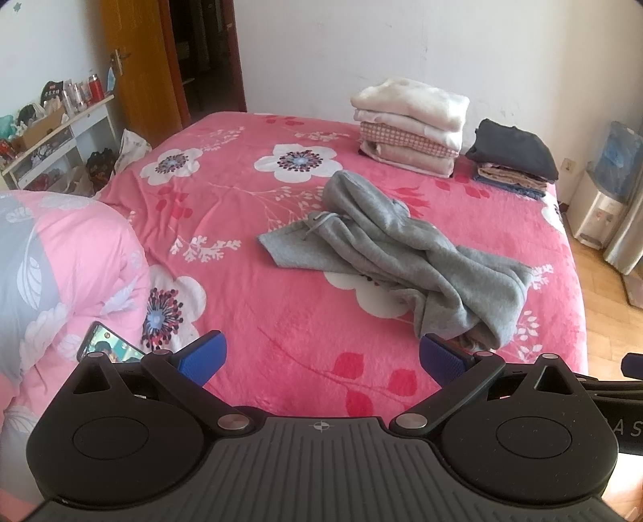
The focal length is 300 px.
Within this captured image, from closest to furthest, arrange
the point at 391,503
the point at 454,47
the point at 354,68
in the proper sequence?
1. the point at 391,503
2. the point at 454,47
3. the point at 354,68

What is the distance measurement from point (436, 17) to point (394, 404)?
1.731 metres

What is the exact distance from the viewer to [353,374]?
0.441 meters

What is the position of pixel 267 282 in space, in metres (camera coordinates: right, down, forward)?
(-0.106, 0.033, 0.551)

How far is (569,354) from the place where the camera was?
1.349 ft

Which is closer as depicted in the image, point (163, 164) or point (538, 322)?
point (538, 322)

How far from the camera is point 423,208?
2.301 ft

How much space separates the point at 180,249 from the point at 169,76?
2.242 metres

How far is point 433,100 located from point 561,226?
1.650 ft

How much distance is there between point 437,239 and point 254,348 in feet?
1.160

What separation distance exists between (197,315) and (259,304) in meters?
0.116

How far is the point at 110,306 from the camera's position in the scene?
14.85 inches

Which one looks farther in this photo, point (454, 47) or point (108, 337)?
point (454, 47)

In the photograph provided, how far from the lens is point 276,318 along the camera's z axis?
50.2 cm

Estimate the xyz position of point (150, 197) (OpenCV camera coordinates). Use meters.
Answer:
(-0.505, -0.194, 0.754)

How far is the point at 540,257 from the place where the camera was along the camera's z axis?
578 millimetres

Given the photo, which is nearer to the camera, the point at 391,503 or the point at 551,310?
the point at 391,503

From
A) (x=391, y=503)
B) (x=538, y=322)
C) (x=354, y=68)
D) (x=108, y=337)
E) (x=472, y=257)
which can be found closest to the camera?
(x=391, y=503)

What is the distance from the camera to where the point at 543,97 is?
3.719 ft

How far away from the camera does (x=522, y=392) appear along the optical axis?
2.63 inches

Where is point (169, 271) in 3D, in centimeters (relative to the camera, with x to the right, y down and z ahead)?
(-32.2, 1.5, 56.7)

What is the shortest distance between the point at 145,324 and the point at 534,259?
32.79 inches

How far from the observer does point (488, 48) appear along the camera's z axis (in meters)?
1.105
